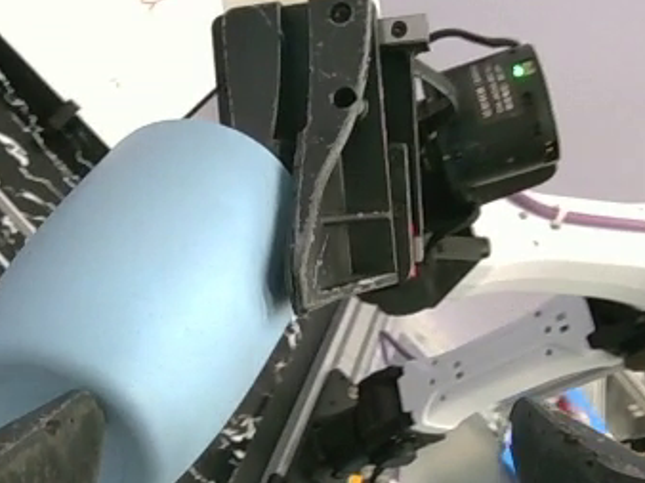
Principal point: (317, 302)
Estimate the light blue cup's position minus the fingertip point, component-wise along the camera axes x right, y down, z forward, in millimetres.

(-36, -20, 15)

